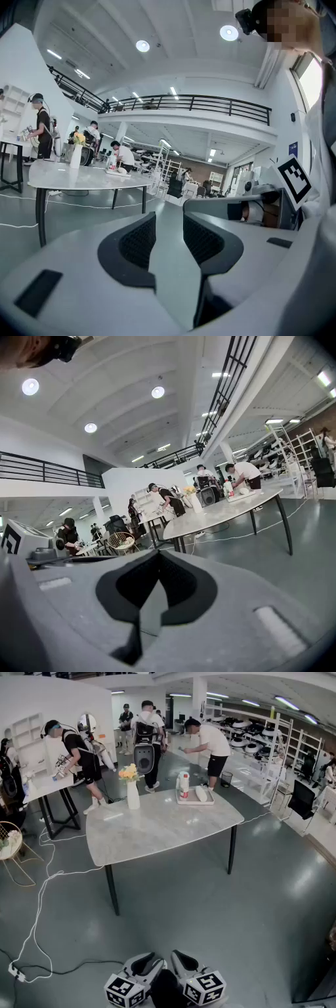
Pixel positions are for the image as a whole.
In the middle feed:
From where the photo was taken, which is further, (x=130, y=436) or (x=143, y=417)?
(x=130, y=436)

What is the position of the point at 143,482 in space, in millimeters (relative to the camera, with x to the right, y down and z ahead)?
(-1126, -1015, 4524)

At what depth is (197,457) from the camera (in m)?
5.863

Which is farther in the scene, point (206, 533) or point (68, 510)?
point (68, 510)

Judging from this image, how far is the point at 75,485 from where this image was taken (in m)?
2.981

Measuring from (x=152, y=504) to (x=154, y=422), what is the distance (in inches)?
222.11

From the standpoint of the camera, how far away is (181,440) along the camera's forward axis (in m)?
7.835

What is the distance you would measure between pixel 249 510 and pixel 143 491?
4.309 meters

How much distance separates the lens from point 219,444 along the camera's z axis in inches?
137.81

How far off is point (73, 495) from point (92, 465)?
3.157 meters

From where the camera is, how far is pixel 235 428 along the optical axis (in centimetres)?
251.7

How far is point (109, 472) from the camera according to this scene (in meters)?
4.716

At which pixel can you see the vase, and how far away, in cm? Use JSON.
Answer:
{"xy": [196, 501], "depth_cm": 117.3}

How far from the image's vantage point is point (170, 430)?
675.1 cm

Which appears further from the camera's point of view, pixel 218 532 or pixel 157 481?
pixel 157 481

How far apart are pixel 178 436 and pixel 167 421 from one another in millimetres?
2259

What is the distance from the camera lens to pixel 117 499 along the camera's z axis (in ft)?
15.476

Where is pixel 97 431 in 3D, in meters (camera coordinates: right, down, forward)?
(-4.207, -4.421, 4.247)
